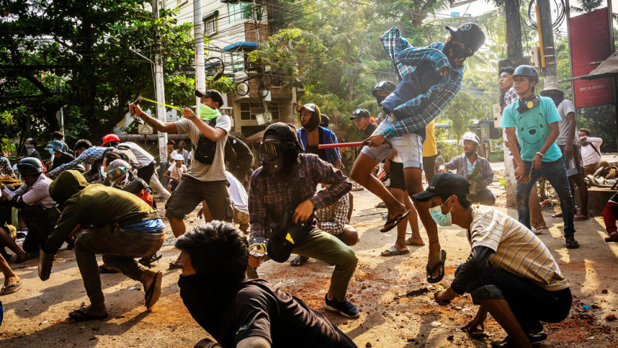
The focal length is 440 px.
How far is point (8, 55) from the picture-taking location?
1808 centimetres

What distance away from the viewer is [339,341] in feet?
7.16

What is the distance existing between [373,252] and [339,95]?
64.3 ft

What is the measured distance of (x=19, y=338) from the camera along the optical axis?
150 inches

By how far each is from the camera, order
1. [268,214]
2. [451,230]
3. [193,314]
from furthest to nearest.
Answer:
[451,230] > [268,214] > [193,314]

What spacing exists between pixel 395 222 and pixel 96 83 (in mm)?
16588

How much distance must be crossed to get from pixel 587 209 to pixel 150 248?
708 centimetres

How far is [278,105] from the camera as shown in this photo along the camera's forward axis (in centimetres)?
3005

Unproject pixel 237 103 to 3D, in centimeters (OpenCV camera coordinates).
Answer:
(-466, -462, 2894)

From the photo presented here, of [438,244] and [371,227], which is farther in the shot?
[371,227]

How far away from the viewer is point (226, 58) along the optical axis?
30688 millimetres

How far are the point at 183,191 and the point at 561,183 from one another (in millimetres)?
4803

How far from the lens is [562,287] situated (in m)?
2.93

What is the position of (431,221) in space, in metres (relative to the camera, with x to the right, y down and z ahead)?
(1.18, 0.45, 4.23)

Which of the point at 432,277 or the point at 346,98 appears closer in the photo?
the point at 432,277

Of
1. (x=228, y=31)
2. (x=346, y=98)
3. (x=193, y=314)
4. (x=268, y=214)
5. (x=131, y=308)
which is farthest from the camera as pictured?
(x=228, y=31)

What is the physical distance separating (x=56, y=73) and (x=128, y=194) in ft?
54.8

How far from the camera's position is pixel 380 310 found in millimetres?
3969

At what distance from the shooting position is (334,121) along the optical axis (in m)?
23.6

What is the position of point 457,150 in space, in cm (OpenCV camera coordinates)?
(913, -145, 2717)

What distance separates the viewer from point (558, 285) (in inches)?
115

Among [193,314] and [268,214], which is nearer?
[193,314]

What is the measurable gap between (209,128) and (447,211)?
3.17m
